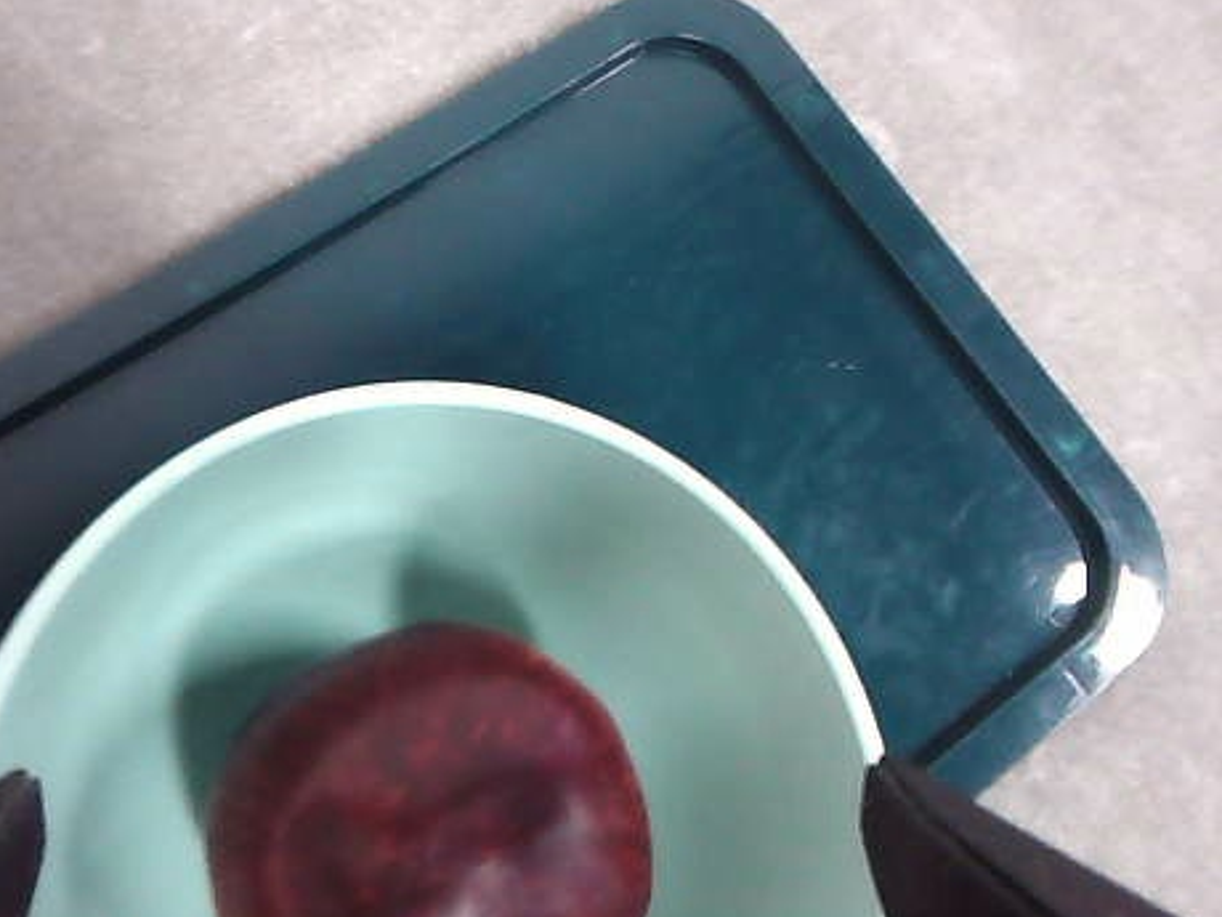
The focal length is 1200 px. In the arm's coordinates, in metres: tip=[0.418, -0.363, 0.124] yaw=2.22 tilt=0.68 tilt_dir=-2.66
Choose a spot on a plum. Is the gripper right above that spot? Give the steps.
Plum: at (431, 859)
Spot straight below the gripper: (434, 817)
Offset right in the image ≈ 0.000 m
Offset up in the image ≈ -0.005 m
Image right, in the arm's axes = (cos(yaw), sin(yaw)) = (cos(2.22), sin(2.22)) = (-0.605, 0.797)
Image up, in the arm's axes = (-sin(yaw), cos(yaw)) = (-0.797, -0.605)
Move = offset right × image right + offset up × image up = 0.000 × (-0.605, 0.797) + (-0.005) × (-0.797, -0.605) = (0.004, 0.003) m
New position = tip + move = (0.418, -0.363) + (0.004, 0.003) = (0.422, -0.360) m
Length of the move = √(0.004² + 0.003²) = 0.005 m
Lined up (within 0.02 m)? 0.005 < 0.02, so yes
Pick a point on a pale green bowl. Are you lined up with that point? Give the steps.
Pale green bowl: at (705, 639)
Spot straight below the gripper: (434, 817)
Offset right in the image ≈ 0.043 m
Offset up in the image ≈ 0.027 m
Image right, in the arm's axes = (cos(yaw), sin(yaw)) = (cos(2.22), sin(2.22)) = (-0.605, 0.797)
Image up, in the arm's axes = (-sin(yaw), cos(yaw)) = (-0.797, -0.605)
Move = offset right × image right + offset up × image up = 0.043 × (-0.605, 0.797) + 0.027 × (-0.797, -0.605) = (-0.048, 0.018) m
New position = tip + move = (0.418, -0.363) + (-0.048, 0.018) = (0.370, -0.345) m
Length of the move = √((-0.048)² + 0.018²) = 0.051 m
Lined up (within 0.02 m)? 0.051 ≥ 0.02, so no
